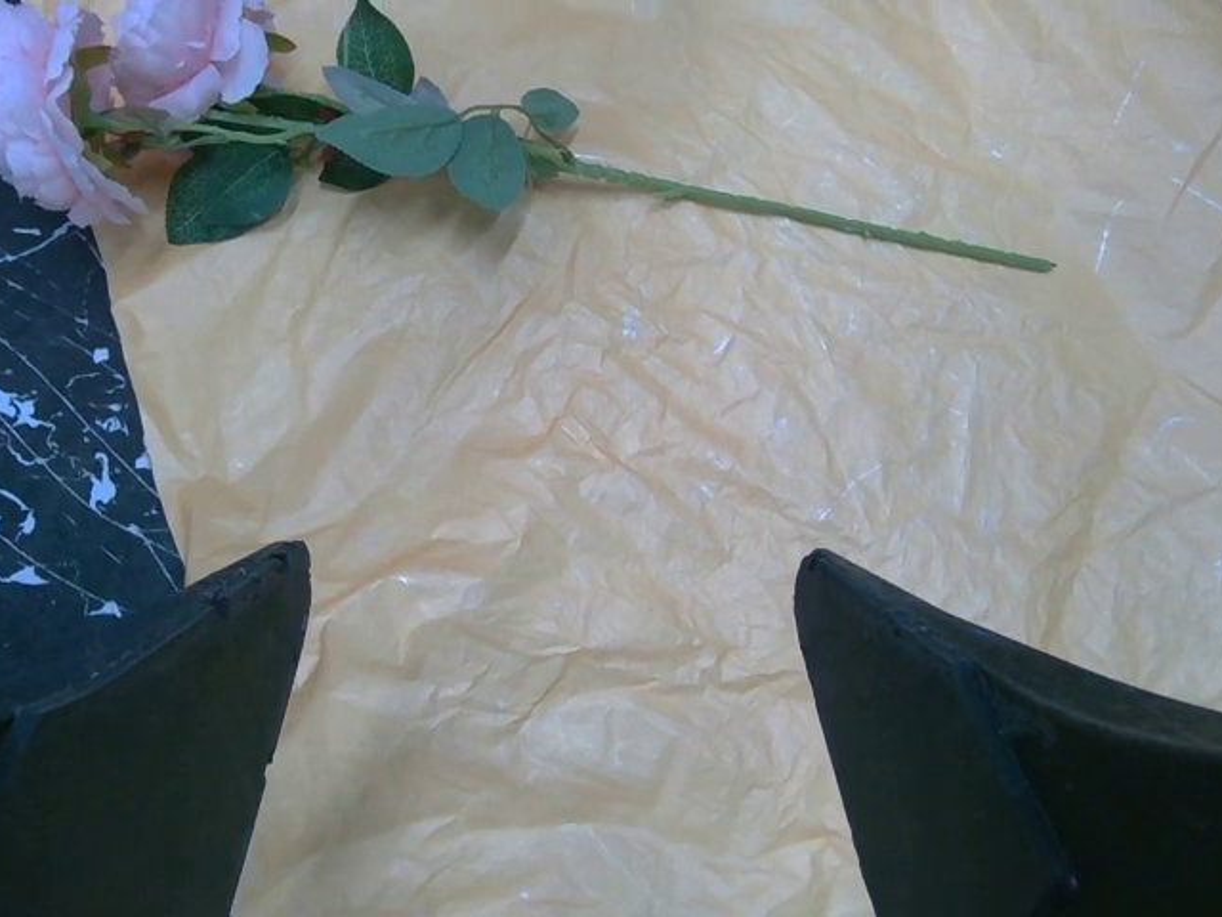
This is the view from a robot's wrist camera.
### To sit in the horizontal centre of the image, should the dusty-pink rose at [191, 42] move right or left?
right

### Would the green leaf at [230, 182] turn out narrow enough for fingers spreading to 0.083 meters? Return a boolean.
true

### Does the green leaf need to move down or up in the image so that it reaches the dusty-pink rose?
up

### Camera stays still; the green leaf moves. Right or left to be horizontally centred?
right

